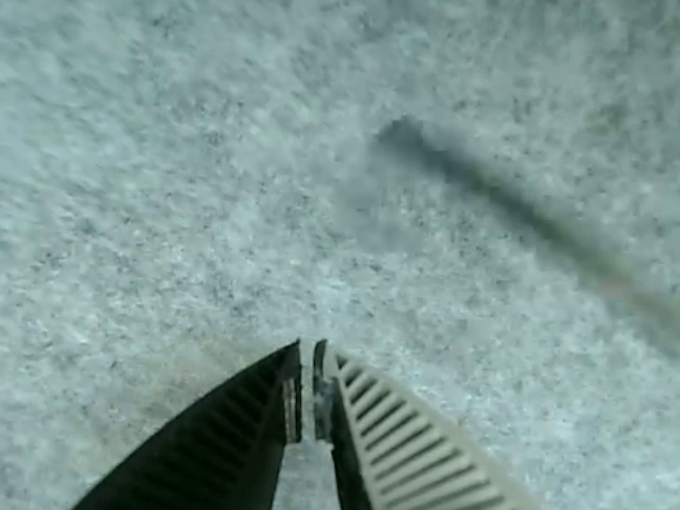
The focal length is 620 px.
Please verify whether the lens is less than 9 centimetres from the spot at column 404, row 198.
Answer: No.
Please verify whether the lens is less than 9 centimetres from the spot at column 364, row 208.
Answer: No.
Please verify whether the lens is less than 4 centimetres from the spot at column 361, row 469.
Answer: No.
Please verify whether the lens is less than 20 centimetres from the spot at column 198, row 147.
Answer: Yes.
Please verify whether the lens is less than 11 centimetres from the spot at column 46, row 297.
Answer: No.
Please verify whether the lens is less than 20 centimetres from the spot at column 100, row 358.
Answer: Yes.
